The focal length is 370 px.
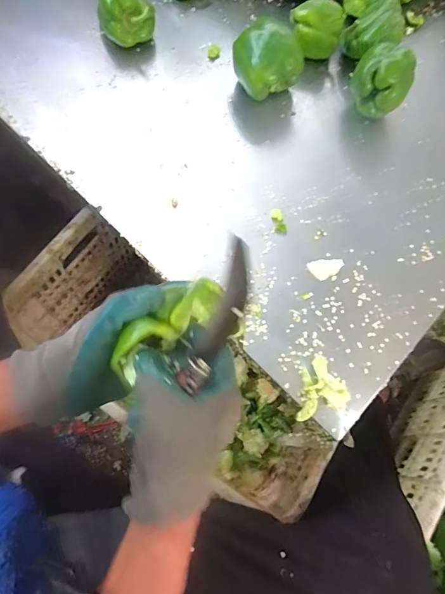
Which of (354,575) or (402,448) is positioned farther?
(402,448)

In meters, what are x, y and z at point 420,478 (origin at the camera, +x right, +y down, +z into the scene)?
(0.313, 0.286, 0.588)

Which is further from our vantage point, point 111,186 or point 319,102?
point 319,102

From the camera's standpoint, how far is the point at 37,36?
62.2cm

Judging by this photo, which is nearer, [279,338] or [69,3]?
[279,338]

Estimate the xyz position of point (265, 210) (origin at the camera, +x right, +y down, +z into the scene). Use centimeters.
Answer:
(6.1, -12.4, 53.2)

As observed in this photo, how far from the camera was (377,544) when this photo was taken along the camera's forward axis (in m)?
0.403

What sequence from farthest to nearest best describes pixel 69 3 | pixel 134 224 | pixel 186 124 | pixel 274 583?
pixel 69 3 → pixel 186 124 → pixel 134 224 → pixel 274 583

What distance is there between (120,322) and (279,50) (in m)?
0.471

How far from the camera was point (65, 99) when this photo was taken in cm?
58.2

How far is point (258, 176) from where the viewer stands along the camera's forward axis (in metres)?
0.556

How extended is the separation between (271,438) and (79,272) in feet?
1.482

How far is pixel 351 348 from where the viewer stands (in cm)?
46.3

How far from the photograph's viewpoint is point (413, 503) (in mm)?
559

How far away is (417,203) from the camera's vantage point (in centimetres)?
55.5

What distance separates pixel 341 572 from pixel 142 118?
639 mm

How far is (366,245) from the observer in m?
0.518

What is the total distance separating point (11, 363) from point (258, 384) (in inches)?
17.69

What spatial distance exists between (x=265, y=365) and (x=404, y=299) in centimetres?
20.9

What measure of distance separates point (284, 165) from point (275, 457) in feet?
1.573

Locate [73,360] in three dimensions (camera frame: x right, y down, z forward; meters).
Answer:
(-0.129, 0.055, 0.321)

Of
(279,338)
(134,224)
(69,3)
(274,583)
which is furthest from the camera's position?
(69,3)

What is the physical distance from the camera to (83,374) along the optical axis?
33.5cm
